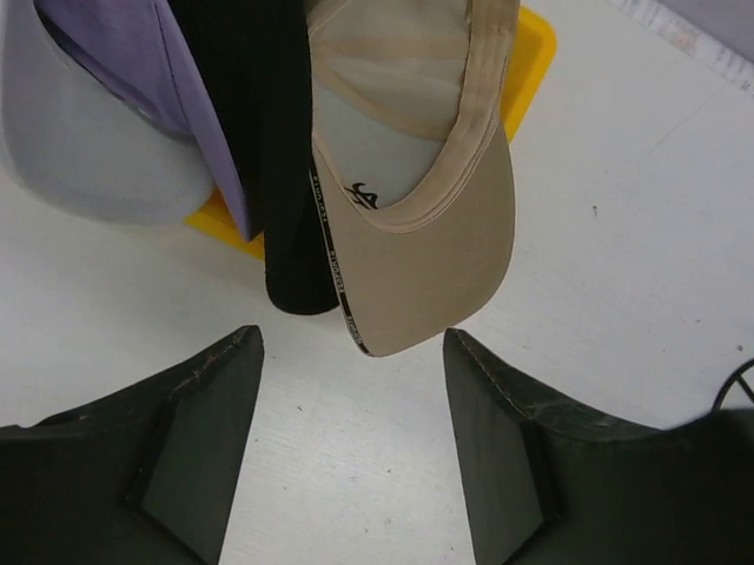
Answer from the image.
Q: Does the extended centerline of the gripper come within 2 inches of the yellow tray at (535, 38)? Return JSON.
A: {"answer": false}
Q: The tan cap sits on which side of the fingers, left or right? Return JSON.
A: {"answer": "right"}
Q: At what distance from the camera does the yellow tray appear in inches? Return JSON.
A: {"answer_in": 13.1}
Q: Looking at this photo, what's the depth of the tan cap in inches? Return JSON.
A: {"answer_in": 10.4}
